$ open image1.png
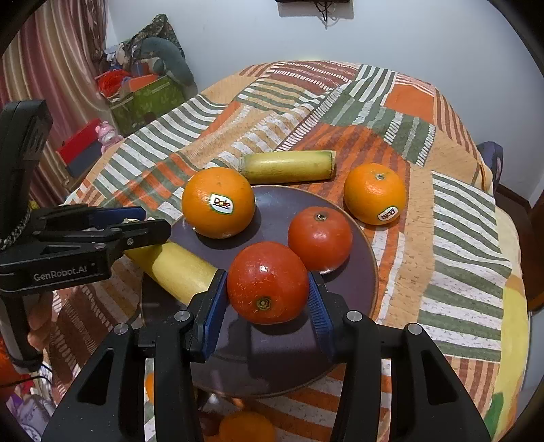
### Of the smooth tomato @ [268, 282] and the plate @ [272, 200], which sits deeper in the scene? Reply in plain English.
The more distant is the plate.

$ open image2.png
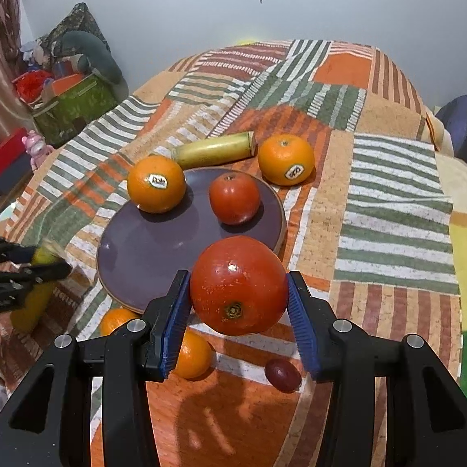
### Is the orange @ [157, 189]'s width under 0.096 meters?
yes

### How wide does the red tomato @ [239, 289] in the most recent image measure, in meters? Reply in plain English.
roughly 0.042 meters

